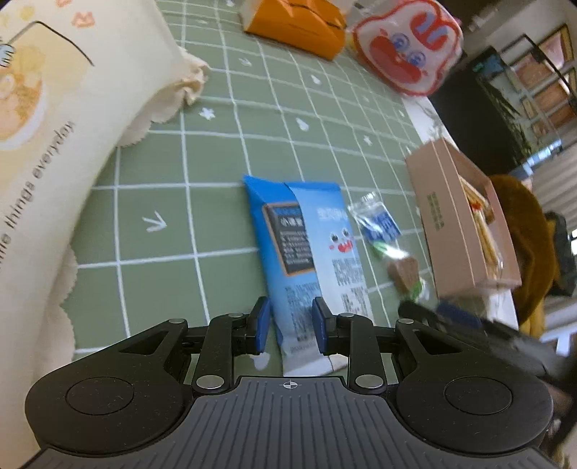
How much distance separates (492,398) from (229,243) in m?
0.167

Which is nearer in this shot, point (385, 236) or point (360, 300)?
point (360, 300)

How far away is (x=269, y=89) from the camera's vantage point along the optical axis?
0.853ft

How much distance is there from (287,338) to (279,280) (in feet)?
0.125

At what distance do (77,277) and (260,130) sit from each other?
19.0 cm

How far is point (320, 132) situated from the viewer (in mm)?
274

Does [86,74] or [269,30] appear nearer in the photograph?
[86,74]

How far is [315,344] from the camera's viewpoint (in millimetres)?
169

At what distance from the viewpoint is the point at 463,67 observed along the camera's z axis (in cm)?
155.6

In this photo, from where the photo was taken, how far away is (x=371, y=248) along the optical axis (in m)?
0.248

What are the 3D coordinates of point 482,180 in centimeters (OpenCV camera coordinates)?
(34.5, -10.3, 38.4)

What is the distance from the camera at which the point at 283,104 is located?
0.858 feet

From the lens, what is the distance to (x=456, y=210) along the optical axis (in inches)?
10.65

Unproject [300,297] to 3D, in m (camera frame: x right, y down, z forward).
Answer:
(0.008, 0.038, 0.173)

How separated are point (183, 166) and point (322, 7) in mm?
333

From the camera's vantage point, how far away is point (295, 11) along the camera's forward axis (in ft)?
0.885

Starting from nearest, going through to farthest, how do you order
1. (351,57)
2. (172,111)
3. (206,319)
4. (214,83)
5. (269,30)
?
(206,319)
(172,111)
(214,83)
(269,30)
(351,57)

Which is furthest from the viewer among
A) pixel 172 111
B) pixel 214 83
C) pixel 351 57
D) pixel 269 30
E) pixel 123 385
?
pixel 351 57

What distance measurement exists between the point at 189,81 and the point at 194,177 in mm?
94

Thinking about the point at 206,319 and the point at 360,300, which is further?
the point at 360,300

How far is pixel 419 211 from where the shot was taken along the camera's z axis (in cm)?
32.1

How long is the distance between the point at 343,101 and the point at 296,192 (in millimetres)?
207

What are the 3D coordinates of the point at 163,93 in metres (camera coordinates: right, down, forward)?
(-0.100, -0.115, 0.176)
